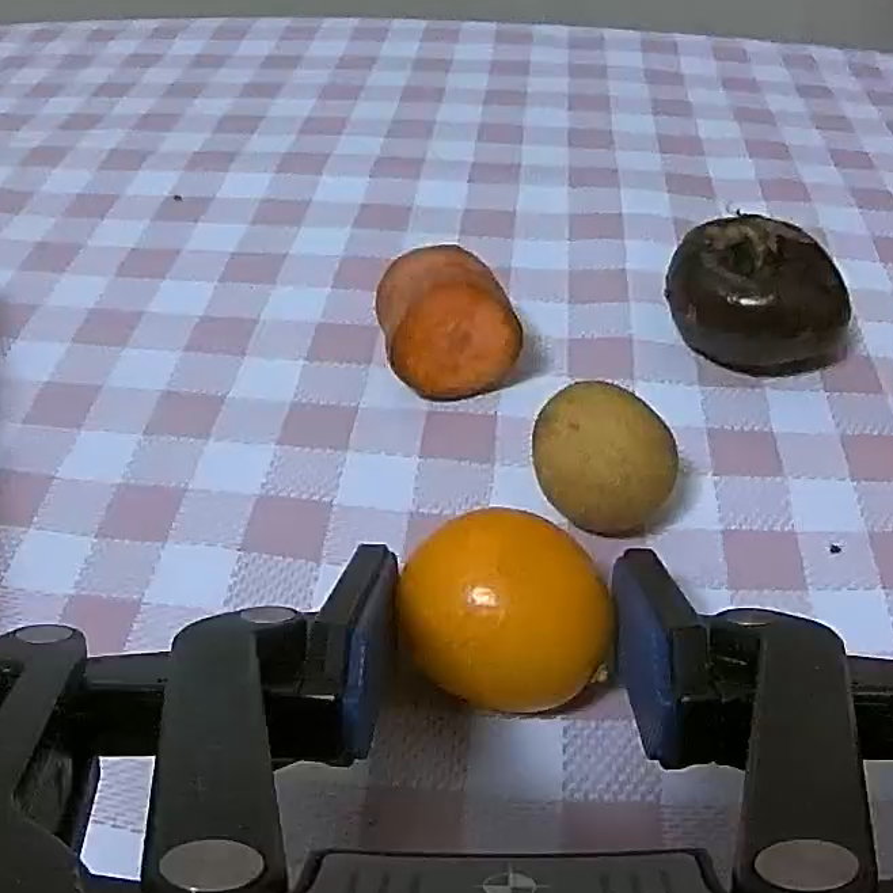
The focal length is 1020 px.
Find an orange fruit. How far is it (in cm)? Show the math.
Position in the image: (506, 612)
Endpoints: (429, 536), (582, 689)
Size in the image = sqrt((582 - 429)**2 + (689 - 536)**2) = 216 px
Real size ~ 3.1 cm
Depth = focal length * real size / size in the image = 1020 * 3.1 / 216 = 14.6 cm
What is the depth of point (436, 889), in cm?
6.0
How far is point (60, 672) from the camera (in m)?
0.086
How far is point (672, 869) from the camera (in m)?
0.062
